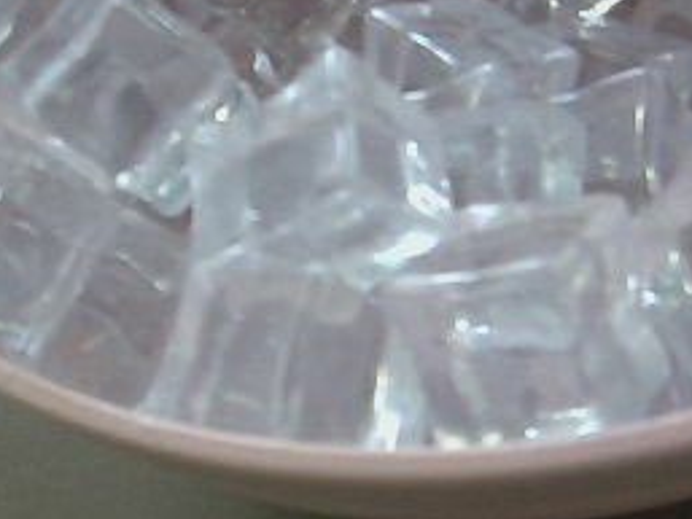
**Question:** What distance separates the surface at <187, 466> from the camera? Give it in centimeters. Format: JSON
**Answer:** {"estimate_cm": 12.5}

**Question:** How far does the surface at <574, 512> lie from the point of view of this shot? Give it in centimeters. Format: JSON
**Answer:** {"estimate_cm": 14.5}

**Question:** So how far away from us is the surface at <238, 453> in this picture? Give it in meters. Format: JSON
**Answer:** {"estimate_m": 0.119}

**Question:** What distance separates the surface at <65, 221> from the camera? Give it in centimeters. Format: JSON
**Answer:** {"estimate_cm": 14.9}

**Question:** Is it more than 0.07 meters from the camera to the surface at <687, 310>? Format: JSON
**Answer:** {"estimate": true}

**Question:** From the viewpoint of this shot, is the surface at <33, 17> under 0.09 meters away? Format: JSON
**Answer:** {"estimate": false}

